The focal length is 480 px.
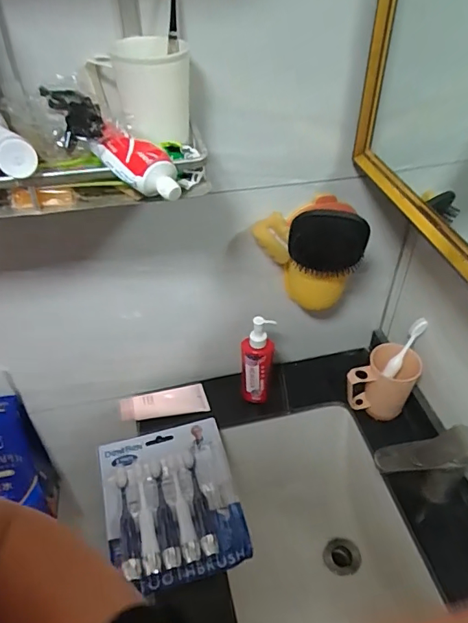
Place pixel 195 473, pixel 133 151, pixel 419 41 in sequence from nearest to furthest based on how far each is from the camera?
pixel 133 151 → pixel 419 41 → pixel 195 473

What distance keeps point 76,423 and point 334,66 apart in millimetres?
723

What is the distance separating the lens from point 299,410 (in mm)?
868

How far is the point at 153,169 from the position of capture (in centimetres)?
42.8

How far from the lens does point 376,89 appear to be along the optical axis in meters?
0.597

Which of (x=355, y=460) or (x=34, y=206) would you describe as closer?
(x=34, y=206)

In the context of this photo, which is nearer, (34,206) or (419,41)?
(34,206)

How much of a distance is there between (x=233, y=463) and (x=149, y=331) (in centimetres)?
26.6

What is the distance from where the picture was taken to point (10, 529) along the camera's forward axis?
0.321 meters

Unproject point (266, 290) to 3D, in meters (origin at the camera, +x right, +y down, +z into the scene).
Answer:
(0.049, -0.032, 0.740)

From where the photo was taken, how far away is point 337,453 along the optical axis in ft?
2.759

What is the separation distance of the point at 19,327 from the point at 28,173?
0.363 meters

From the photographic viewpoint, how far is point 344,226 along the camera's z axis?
0.603 metres

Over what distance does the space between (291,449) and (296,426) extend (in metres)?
0.040

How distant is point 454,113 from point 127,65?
1.497 ft

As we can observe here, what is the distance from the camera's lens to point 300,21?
0.532 m

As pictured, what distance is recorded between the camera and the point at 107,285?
69.7 centimetres

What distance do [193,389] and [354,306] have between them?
318 mm

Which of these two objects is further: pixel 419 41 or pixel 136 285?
pixel 136 285

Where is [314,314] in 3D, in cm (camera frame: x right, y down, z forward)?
(13.7, 0.5, 82.9)

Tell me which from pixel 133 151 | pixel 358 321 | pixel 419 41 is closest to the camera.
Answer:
pixel 133 151

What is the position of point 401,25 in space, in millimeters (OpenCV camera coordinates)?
(188, -322, 545)

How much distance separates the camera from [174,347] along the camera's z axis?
0.813 m
